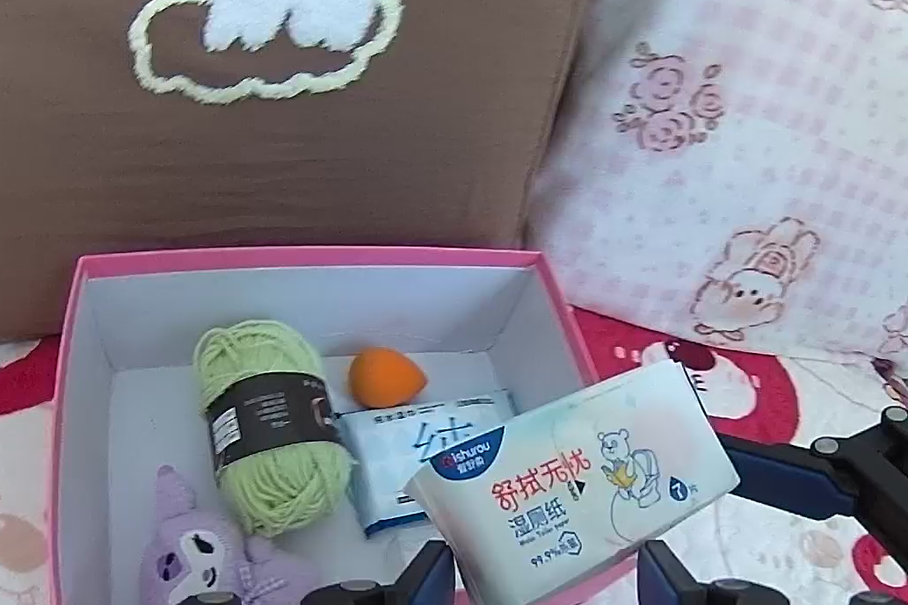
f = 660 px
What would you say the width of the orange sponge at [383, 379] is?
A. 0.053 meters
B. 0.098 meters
A
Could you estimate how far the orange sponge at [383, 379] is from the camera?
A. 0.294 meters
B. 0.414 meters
B
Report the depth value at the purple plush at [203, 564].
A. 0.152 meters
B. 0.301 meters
B
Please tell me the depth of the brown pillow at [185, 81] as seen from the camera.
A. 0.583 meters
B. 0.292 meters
B
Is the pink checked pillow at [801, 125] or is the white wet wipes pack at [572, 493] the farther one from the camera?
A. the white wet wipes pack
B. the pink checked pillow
B
